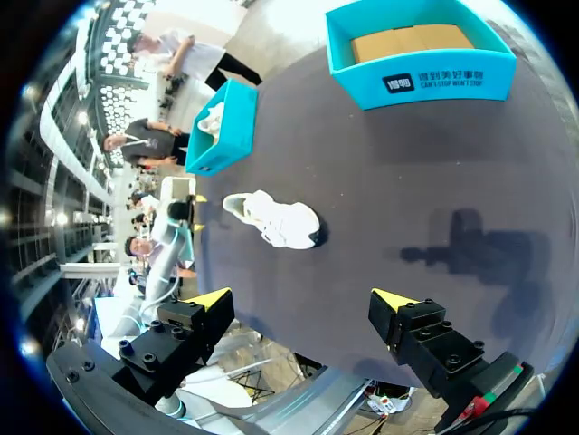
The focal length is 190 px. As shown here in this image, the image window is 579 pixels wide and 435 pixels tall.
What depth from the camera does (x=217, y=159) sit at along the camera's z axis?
0.64m

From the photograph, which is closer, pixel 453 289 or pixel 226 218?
pixel 453 289

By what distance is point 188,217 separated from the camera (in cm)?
64.0

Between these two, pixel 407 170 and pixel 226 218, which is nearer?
pixel 407 170

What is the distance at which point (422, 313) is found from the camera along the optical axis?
0.228 ft

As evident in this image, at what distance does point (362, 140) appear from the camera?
14.84 inches

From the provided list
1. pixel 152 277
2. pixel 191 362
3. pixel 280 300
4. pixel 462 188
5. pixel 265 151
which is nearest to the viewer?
pixel 191 362

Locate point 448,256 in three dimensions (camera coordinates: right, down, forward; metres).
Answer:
(0.264, 0.062, 0.266)

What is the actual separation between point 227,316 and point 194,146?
93.8cm

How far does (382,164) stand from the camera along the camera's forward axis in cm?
35.2

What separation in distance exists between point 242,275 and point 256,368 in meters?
2.22

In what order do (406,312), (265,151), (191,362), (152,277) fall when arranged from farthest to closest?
(152,277)
(265,151)
(406,312)
(191,362)

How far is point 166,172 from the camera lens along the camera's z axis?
5.37 metres

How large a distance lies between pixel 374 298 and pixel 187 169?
34.45 inches

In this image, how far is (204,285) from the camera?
0.92 m

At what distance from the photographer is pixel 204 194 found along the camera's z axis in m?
0.89

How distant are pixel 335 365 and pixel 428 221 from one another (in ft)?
1.40

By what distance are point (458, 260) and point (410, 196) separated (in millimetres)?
155

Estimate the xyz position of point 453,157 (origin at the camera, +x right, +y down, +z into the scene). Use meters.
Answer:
(0.282, -0.122, 0.255)

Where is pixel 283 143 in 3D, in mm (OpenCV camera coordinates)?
(-55, -234, 529)

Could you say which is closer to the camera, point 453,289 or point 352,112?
point 453,289

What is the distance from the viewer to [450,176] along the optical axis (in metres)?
0.26

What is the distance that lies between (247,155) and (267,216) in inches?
12.91
